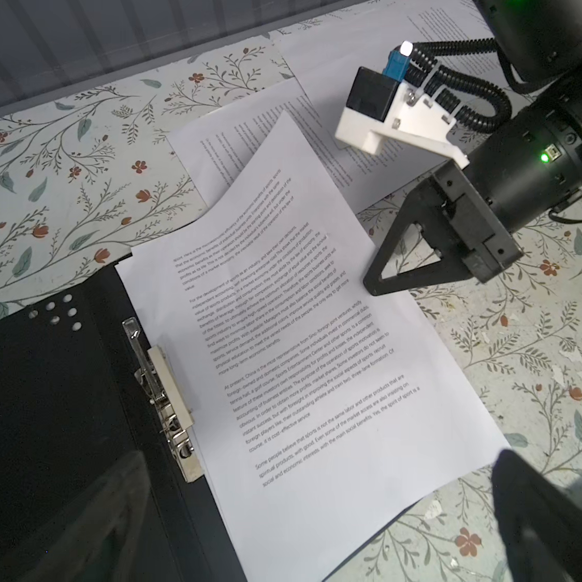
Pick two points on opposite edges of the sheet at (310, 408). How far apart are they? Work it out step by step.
True size ≈ 30.4 cm
Opposite edges: (188, 226), (386, 522)
Size in the image = √((386 − 188)² + (522 − 226)²) = 356 px
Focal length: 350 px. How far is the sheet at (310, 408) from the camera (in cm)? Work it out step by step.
Distance = focal length × true size / size in the image = 350 × 30.4 / 356 = 29.9 cm
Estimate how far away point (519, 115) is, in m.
0.213
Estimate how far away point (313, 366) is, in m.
0.310
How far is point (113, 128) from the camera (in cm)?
42.1
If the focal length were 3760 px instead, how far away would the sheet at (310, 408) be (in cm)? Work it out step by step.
Distance = focal length × true size / size in the image = 3760 × 30.4 / 356 = 321.1 cm
